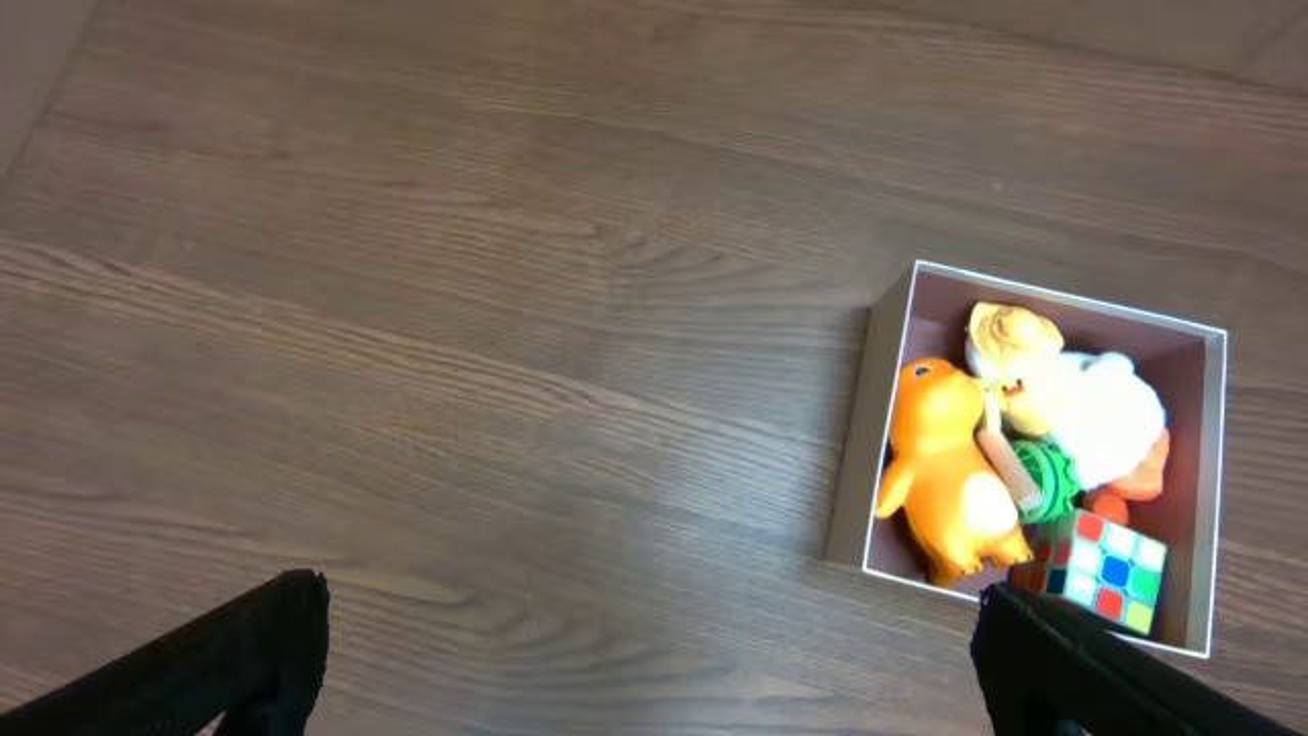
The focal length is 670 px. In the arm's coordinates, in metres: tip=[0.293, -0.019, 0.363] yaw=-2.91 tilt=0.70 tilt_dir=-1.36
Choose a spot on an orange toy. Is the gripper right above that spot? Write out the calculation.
Orange toy: at (943, 481)
Spot straight below the gripper: (645, 549)
Error right in the picture ~ 0.183 m
Error up in the picture ~ 0.042 m
Picture right, in the arm's axes = (cos(yaw), sin(yaw)) = (cos(-2.91), sin(-2.91)) = (-0.973, -0.230)
Picture up, in the arm's axes = (-sin(yaw), cos(yaw)) = (0.230, -0.973)
Move = error right * picture right + error up * picture up = 0.183 * (-0.973, -0.230) + 0.042 * (0.230, -0.973) = (-0.168, -0.083) m
Goal = tip + move = (0.293, -0.019) + (-0.168, -0.083) = (0.125, -0.102) m
Length of the move = sqrt((-0.168)**2 + (-0.083)**2) = 0.187 m
Lined up (within 0.02 m)? 0.187 >= 0.02, so no
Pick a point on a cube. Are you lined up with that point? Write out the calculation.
Cube: at (1096, 569)
Spot straight below the gripper: (645, 549)
Error right in the picture ~ 0.271 m
Error up in the picture ~ -0.009 m
Picture right, in the arm's axes = (cos(yaw), sin(yaw)) = (cos(-2.91), sin(-2.91)) = (-0.973, -0.230)
Picture up, in the arm's axes = (-sin(yaw), cos(yaw)) = (0.230, -0.973)
Move = error right * picture right + error up * picture up = 0.271 * (-0.973, -0.230) + (-0.009) * (0.230, -0.973) = (-0.266, -0.054) m
Goal = tip + move = (0.293, -0.019) + (-0.266, -0.054) = (0.027, -0.073) m
Length of the move = sqrt((-0.266)**2 + (-0.054)**2) = 0.271 m
Lined up (within 0.02 m)? 0.271 >= 0.02, so no
